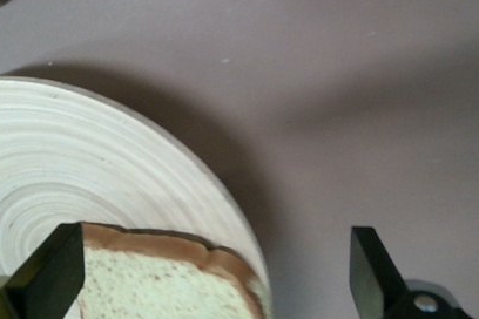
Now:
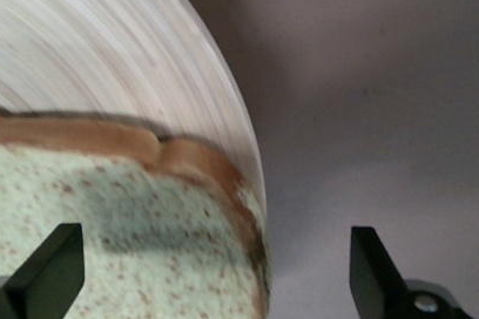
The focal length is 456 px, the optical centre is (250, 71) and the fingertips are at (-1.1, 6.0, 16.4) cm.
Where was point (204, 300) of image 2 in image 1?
out of view
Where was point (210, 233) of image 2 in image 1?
[234, 306]
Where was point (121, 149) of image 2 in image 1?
[185, 256]
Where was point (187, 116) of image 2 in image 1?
[222, 237]
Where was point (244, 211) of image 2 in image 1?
[252, 294]
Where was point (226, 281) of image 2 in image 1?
out of view
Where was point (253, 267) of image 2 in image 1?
out of view
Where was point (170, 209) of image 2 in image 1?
[212, 292]
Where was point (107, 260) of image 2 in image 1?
out of view
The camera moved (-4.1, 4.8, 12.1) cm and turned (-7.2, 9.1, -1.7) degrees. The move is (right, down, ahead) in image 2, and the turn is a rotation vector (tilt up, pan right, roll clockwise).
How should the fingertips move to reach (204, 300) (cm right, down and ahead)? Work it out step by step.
Same point in image 1: out of view, so can't triangulate
Depth ≈ 16.4 cm
Right of the camera ≈ -1.7 cm
Down from the camera ≈ 8.4 cm
Offset = (right, down, depth) - fingertips = (-1.7, 8.4, 16.4) - (-1.1, 6.0, 16.4) = (-0.6, 2.4, 0.0) cm
Between the fingers? no
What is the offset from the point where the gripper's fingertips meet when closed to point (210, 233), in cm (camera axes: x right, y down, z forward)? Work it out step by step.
Same point in image 1: (234, 306)
Lens distortion: small
Without the rotation = (234, 306) rotated by (7.2, -9.1, 1.7) degrees = (157, 240)
Disparity in x = 157 - 210 = -53 px
Pixels from centre = 157 - 250 = -93 px
Depth = (focal length * move right - pixels from centre * move ahead) / disparity = (456 * (-4.1) - (-93) * 12.1) / (-53) = (-1869.6 - (-1125.3)) / (-53) = -744.3 / (-53) = 14.0 cm
Right of the camera = (x - centre x) * depth / focal length = (210 - 250) * 14.0 / 456 = -1.2 cm
Down from the camera = (y - centre y) * depth / focal length = (233 - 71) * 14.0 / 456 = 5.0 cm
Offset = (right, down, depth) - fingertips = (-1.2, 5.0, 14.0) - (-1.1, 6.0, 16.4) = (-0.1, -1.0, -2.4) cm
Between the fingers? maybe
